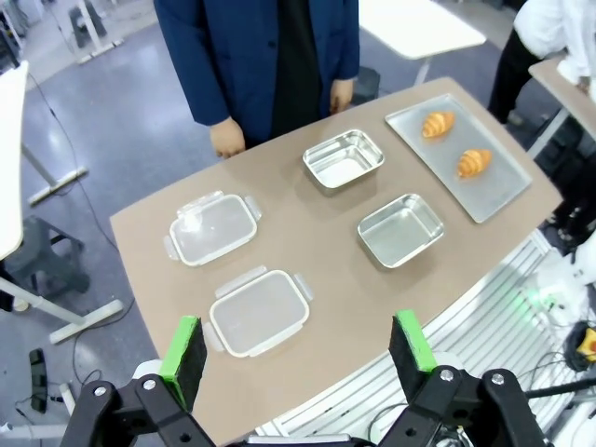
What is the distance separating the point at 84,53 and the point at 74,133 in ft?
3.990

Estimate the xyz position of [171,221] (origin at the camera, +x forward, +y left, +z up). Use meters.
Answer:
(0.767, 0.300, 0.018)

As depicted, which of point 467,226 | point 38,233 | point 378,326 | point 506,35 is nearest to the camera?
point 378,326

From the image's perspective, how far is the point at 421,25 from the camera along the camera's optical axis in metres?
1.249

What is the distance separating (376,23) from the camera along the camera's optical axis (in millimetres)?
1220

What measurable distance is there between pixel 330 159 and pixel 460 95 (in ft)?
1.934

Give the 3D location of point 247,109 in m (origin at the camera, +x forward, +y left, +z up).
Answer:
(0.803, 0.126, 0.297)

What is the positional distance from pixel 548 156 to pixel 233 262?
8.159ft

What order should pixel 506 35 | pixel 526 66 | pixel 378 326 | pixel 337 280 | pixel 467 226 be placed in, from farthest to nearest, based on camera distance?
pixel 506 35 → pixel 526 66 → pixel 467 226 → pixel 337 280 → pixel 378 326

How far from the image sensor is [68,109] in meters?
2.151

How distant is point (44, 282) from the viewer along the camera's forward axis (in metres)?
1.565

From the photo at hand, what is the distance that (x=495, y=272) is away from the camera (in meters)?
0.878

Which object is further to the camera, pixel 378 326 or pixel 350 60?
pixel 350 60

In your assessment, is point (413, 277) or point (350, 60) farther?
point (350, 60)

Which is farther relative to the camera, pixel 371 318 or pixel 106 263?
pixel 106 263

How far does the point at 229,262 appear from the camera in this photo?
72.9cm

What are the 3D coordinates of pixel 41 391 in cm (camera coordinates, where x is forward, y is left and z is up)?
(127.8, 137.4, -87.4)

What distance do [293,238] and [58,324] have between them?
1582 mm

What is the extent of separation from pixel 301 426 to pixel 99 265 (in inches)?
57.74

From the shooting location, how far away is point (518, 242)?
77.2cm

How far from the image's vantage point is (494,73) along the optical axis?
2589mm

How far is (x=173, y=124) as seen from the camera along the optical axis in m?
2.064

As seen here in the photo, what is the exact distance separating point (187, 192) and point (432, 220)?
59.2cm
